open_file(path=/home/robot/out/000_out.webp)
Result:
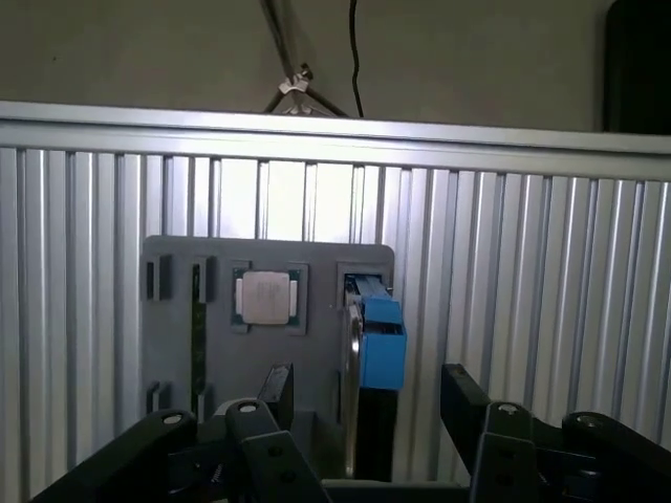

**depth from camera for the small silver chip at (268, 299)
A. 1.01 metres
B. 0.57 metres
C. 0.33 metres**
C

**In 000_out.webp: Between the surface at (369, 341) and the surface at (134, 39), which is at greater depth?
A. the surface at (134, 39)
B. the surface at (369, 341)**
A

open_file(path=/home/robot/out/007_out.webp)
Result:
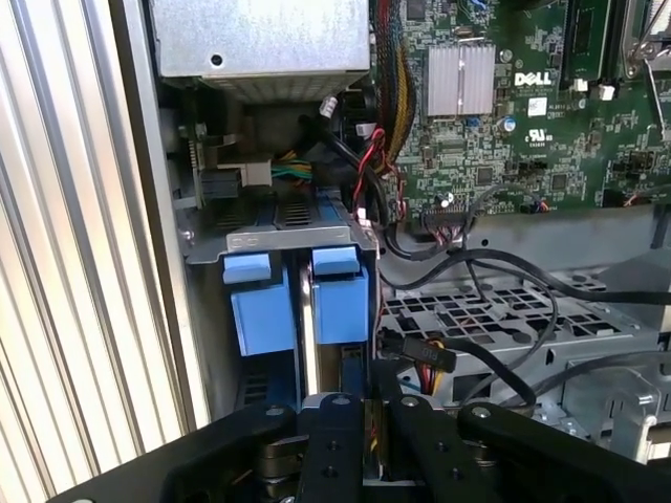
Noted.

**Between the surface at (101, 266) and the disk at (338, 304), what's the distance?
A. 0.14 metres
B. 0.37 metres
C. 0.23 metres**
C

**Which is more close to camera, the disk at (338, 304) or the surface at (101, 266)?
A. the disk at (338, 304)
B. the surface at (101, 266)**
A

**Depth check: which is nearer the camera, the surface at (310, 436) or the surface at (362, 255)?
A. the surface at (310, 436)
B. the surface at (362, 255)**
A

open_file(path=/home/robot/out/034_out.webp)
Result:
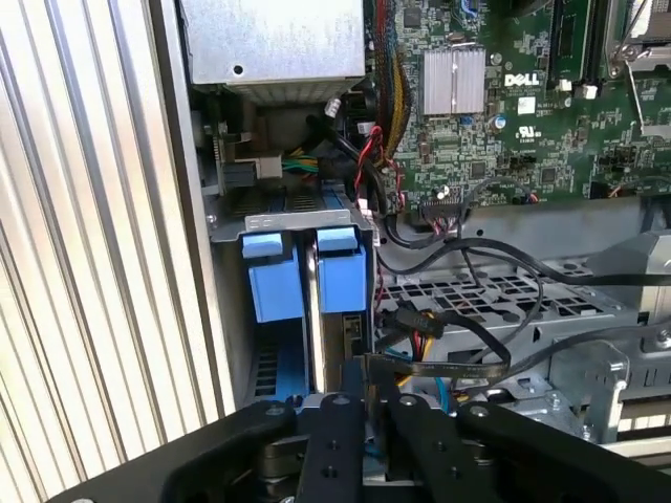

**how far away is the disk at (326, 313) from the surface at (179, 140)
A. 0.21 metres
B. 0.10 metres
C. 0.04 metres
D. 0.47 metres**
B

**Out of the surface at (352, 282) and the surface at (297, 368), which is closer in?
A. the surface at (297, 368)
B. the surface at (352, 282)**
B

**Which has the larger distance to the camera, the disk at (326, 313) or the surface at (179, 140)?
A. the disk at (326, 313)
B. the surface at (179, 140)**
A

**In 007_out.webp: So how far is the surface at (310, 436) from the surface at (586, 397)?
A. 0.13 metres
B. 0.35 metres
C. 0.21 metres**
C

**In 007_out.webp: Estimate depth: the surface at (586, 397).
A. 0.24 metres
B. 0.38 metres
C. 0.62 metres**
A

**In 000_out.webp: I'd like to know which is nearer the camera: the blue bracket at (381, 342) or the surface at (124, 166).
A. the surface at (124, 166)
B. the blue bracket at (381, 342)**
B

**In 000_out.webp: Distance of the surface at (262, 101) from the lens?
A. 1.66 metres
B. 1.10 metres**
B

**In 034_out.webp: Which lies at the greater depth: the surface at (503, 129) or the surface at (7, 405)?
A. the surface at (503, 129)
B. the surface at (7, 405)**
B

